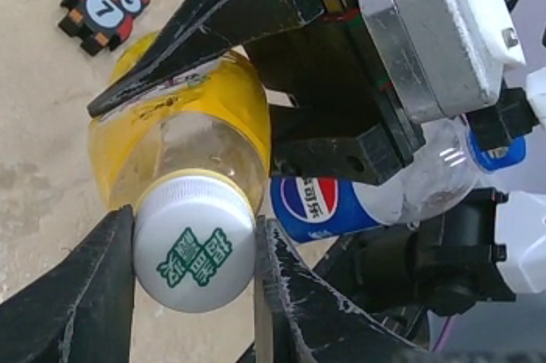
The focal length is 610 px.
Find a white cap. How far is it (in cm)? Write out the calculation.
Location: (194, 229)
Endpoints: (194, 173), (194, 312)
Span in the image = 312 - 173 = 139 px
True span ≈ 3.2 cm
Depth = focal length * true span / span in the image = 610 * 3.2 / 139 = 14.0 cm
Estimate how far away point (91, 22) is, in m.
0.45
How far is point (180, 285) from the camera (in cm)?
13.7
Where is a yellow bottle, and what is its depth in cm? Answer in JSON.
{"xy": [191, 126], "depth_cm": 17.2}
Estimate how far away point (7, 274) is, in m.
0.38
